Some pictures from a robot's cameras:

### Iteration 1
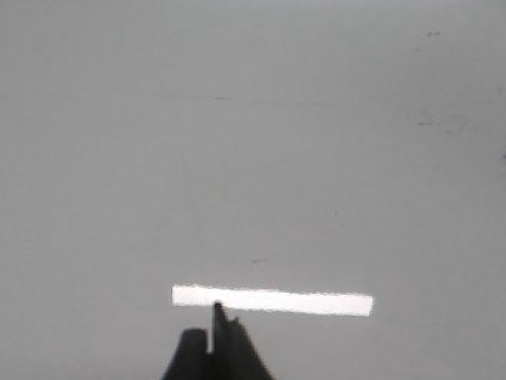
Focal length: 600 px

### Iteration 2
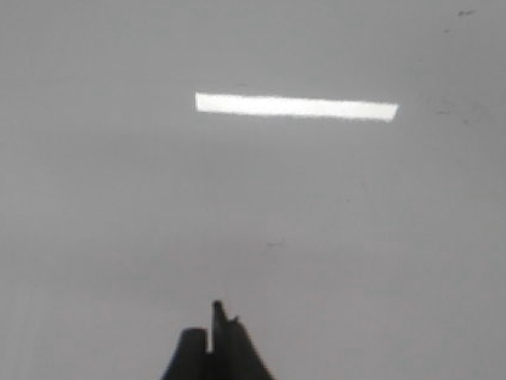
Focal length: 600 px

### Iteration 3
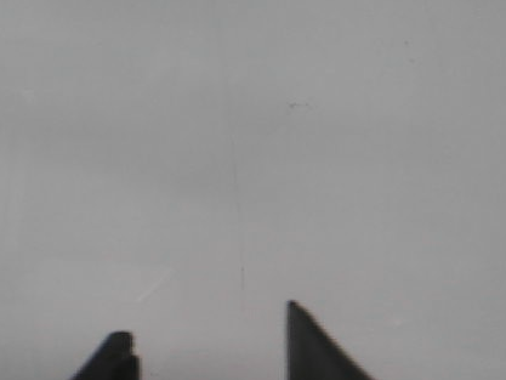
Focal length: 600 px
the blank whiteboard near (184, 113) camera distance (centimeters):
28.4
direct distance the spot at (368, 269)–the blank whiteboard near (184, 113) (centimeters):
12.7
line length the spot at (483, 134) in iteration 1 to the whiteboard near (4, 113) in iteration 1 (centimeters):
28.5
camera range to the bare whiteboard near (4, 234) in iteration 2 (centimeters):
37.5
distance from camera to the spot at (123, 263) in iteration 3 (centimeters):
31.8
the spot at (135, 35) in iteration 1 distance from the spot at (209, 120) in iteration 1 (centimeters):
7.2
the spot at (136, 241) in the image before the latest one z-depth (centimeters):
37.7
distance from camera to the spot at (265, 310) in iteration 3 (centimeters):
33.0
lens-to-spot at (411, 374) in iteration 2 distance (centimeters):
38.9
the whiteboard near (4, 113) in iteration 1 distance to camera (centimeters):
35.5
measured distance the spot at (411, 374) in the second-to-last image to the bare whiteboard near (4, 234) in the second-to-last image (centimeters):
27.6
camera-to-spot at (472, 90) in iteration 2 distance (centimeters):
36.6
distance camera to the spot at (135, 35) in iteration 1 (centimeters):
36.9
